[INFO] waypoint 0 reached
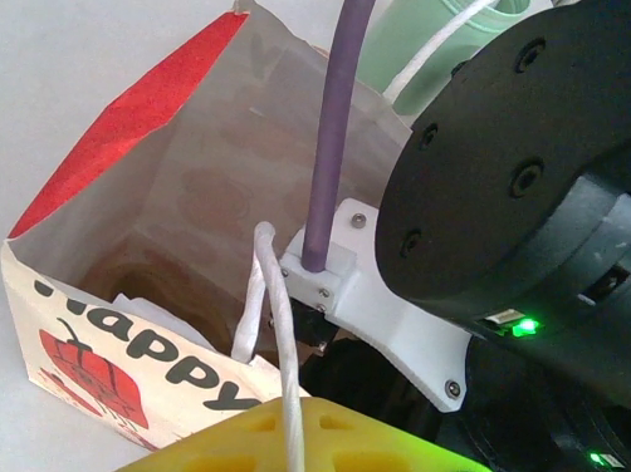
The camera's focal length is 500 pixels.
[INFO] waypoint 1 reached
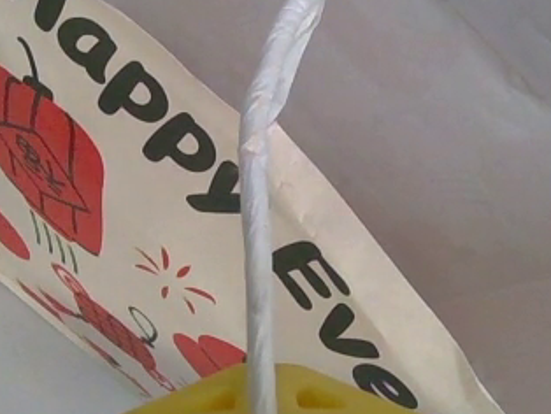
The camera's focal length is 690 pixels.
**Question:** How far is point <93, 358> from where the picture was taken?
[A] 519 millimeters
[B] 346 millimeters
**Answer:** B

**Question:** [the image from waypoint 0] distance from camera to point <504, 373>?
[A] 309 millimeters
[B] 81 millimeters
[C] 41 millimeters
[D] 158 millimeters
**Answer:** D

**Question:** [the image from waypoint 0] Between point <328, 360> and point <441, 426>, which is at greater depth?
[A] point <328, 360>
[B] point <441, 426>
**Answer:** A

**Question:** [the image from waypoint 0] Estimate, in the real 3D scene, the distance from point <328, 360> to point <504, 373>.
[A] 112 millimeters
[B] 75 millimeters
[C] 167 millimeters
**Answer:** A

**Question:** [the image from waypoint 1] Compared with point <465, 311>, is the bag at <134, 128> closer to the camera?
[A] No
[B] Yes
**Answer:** B

